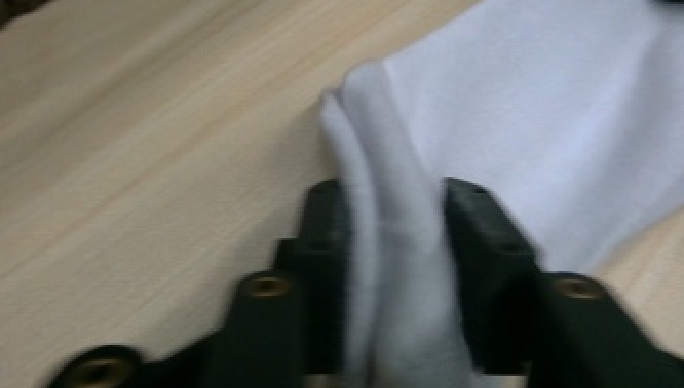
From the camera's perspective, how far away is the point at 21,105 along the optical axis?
12.6 cm

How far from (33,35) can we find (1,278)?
7.3 cm

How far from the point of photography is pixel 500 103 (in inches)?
4.56

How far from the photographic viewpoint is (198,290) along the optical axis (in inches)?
4.31

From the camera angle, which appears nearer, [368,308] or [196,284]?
[368,308]

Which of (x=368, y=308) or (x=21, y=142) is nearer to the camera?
(x=368, y=308)

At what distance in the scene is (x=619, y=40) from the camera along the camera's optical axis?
5.06 inches

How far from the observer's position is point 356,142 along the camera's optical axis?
0.105 meters

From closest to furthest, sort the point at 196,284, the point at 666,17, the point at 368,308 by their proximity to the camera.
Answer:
1. the point at 368,308
2. the point at 196,284
3. the point at 666,17

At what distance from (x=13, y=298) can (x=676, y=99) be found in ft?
0.572

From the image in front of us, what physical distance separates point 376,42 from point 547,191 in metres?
0.072

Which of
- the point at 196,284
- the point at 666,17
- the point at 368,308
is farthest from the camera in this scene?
the point at 666,17

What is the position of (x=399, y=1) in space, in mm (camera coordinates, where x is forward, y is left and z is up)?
(149, -19, 65)

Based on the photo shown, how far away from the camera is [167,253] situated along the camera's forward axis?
112 millimetres

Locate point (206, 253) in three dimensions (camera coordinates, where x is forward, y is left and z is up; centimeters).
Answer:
(11.3, 3.4, -1.5)

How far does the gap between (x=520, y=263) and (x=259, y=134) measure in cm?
8.1

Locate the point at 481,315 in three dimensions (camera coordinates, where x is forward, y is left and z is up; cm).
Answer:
(7.4, -2.3, -2.0)

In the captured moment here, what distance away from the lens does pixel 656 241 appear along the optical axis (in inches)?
4.63

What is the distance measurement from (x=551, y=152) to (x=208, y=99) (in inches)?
3.73

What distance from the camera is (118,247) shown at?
0.112 meters

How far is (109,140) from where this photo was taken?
0.405 ft

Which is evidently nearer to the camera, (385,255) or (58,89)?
(385,255)

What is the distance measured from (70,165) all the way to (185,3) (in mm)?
62
